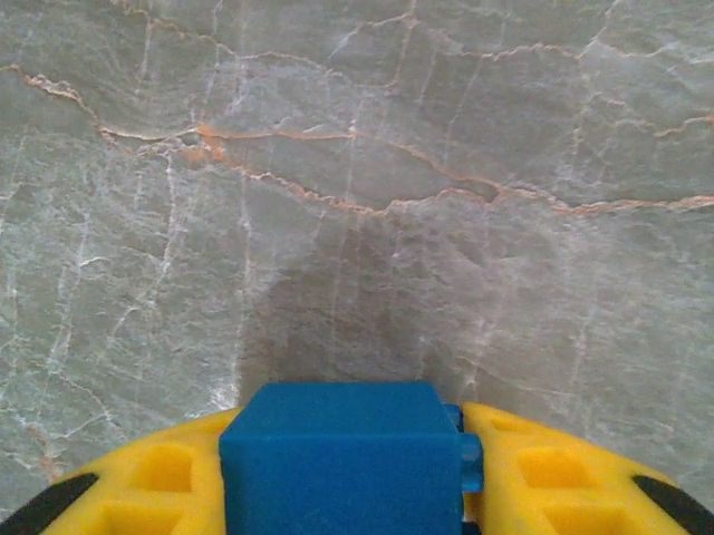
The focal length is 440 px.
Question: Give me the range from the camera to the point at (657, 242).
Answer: 9.9 centimetres.

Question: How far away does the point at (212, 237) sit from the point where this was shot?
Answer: 10.5 centimetres.

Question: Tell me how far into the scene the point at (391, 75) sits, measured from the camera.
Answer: 10.3 centimetres.

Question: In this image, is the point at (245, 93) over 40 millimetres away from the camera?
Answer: Yes.

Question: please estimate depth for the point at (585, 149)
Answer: 10.1 centimetres.

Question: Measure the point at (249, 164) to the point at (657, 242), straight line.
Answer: 9.7 centimetres.

